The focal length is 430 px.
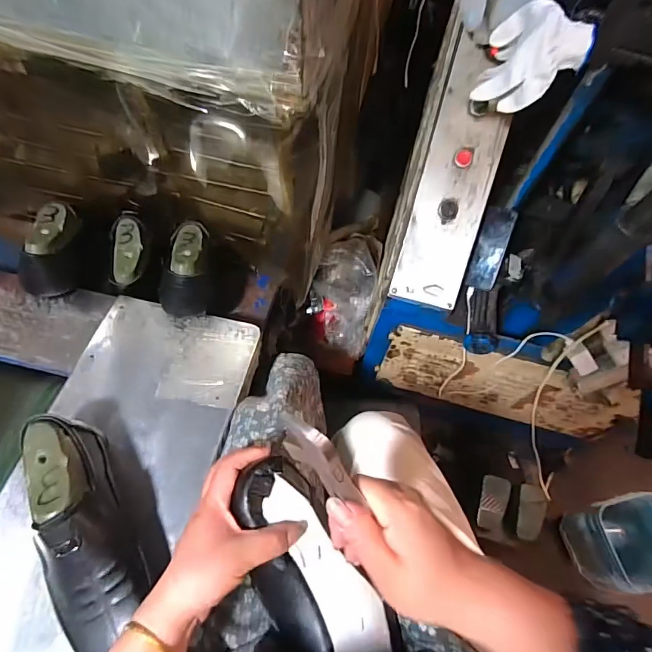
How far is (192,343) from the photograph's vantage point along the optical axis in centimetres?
59.9

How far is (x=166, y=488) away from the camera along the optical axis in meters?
0.502

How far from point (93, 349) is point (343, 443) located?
368mm

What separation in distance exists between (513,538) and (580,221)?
85.9 cm

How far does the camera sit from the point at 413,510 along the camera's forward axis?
0.293 meters

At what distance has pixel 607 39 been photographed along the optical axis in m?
0.527

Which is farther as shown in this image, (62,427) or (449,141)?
(449,141)

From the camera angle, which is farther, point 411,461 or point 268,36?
point 411,461

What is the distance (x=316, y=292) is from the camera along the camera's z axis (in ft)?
3.494

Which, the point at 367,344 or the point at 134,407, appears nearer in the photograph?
the point at 134,407

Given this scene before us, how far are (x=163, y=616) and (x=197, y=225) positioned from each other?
500 millimetres

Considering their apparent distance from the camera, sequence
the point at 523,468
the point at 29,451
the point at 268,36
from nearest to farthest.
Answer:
the point at 268,36
the point at 29,451
the point at 523,468

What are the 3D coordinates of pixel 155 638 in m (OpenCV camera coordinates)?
(-0.125, 0.229, 0.308)

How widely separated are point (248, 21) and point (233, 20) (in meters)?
0.014

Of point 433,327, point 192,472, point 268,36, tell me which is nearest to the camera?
point 268,36

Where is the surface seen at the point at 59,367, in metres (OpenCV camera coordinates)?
(-0.364, 0.058, 0.580)

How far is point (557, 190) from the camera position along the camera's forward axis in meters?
1.066

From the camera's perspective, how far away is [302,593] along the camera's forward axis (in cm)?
37.2

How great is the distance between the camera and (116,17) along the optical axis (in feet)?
1.328

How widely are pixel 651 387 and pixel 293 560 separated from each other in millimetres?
463

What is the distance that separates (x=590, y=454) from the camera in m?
1.173

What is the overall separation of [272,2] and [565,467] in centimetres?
132.0

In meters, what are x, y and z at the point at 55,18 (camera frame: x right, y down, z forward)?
(-0.262, -0.297, 0.416)
